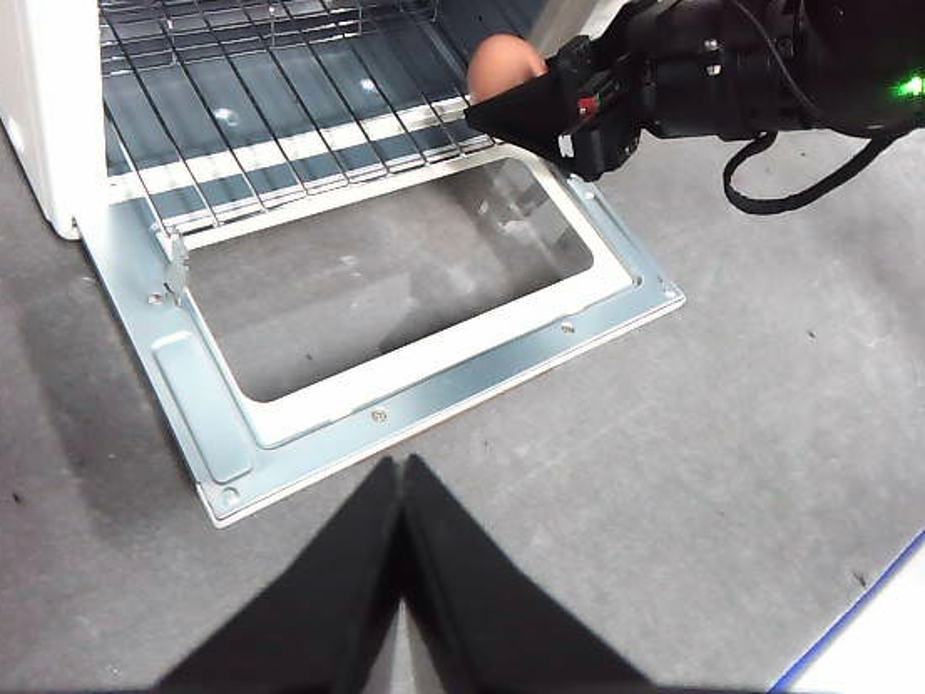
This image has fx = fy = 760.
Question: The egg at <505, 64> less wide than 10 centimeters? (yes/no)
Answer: yes

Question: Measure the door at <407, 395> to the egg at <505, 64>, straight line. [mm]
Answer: 193 millimeters

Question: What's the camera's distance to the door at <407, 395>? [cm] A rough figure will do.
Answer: 37 centimeters

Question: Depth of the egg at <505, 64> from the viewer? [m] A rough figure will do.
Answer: 0.42 meters

